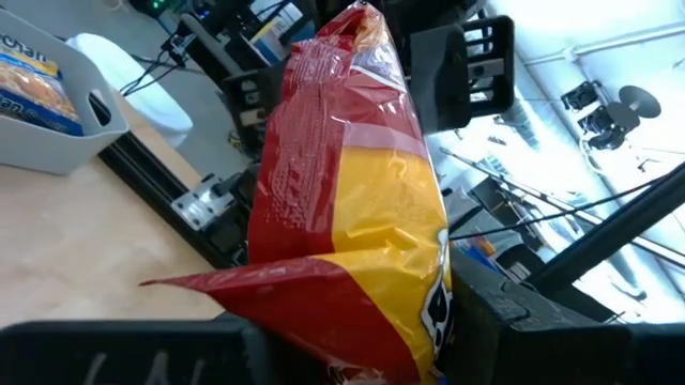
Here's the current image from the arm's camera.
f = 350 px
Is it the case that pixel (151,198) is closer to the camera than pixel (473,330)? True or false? false
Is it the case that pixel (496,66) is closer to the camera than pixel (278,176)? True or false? false
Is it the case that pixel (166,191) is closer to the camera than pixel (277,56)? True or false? true
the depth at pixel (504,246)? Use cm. 298.8 centimeters
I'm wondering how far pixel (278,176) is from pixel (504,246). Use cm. 326.0 centimeters
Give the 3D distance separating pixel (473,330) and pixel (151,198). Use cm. 46.8 centimeters
